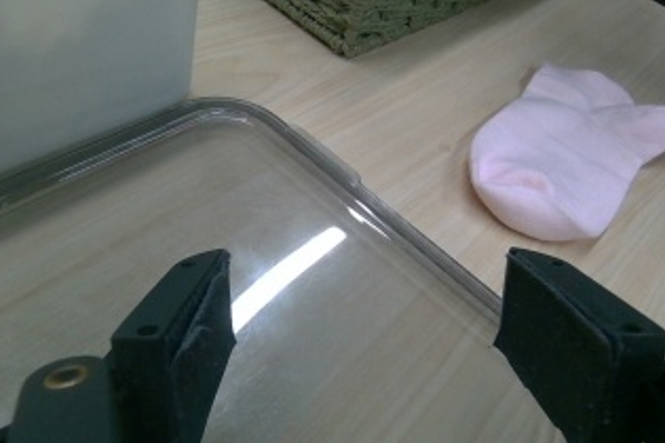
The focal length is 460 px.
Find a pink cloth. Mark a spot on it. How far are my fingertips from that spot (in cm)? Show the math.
Where the fingertips would meet: at (362, 281), depth: about 11.4 cm
Pink cloth: at (564, 146), depth: about 25.8 cm
Forward = object depth - fingertip depth = 25.8 - 11.4 = 14.4 cm
Right of the fingertips: about 12.7 cm
Down from the fingertips: about -6.7 cm
Total distance = sqrt(forward^2 + right^2 + down^2) = sqrt(14.4^2 + 12.7^2 + (-6.7)^2) = 20.3 cm
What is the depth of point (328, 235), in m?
0.182
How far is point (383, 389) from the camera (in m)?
0.150
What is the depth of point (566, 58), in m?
0.326
